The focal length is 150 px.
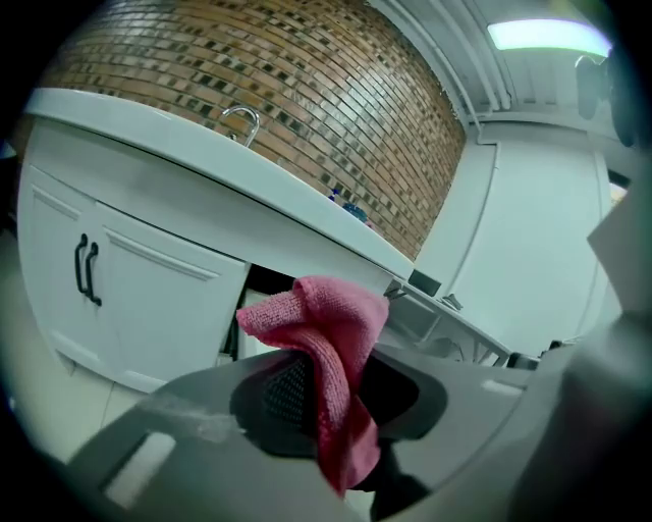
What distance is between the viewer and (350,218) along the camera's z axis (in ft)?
0.78

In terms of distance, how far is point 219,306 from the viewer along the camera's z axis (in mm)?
237

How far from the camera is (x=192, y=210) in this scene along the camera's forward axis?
168 millimetres

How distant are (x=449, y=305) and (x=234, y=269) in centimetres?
93.0

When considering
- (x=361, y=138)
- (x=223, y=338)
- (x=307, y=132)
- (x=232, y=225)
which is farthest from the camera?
(x=361, y=138)

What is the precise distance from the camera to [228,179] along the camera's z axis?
15.0 centimetres

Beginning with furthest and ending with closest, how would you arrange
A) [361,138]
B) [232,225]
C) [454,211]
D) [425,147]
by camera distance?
1. [454,211]
2. [425,147]
3. [361,138]
4. [232,225]

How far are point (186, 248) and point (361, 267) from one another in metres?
0.33

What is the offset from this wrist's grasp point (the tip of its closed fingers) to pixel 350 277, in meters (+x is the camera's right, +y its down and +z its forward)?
(0.042, -0.021, 0.226)

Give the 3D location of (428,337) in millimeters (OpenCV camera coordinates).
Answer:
(704, 526, 911)

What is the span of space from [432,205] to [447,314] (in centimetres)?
101.0

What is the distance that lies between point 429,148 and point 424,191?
1.100ft

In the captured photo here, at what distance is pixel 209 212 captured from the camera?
0.18 metres

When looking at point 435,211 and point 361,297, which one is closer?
point 361,297

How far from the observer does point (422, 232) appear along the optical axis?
1.14 metres

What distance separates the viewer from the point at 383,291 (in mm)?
402

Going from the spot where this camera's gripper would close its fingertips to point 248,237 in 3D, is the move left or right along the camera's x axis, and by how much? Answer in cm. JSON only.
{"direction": "left", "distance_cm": 13.0}

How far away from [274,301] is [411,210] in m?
1.17

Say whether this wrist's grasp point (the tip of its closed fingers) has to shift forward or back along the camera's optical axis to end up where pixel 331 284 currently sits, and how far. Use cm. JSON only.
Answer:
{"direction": "back", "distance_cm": 1.9}

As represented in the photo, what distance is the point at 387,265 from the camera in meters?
0.32

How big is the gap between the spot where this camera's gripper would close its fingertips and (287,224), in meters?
0.18

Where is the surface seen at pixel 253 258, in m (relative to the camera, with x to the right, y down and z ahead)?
(-0.121, -0.008, 0.234)

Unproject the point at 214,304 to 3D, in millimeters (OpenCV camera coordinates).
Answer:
(-201, 73, 232)

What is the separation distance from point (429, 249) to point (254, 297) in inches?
52.29

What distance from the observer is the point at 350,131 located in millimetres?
625

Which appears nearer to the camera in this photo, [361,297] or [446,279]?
[361,297]

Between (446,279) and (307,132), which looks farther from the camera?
(446,279)
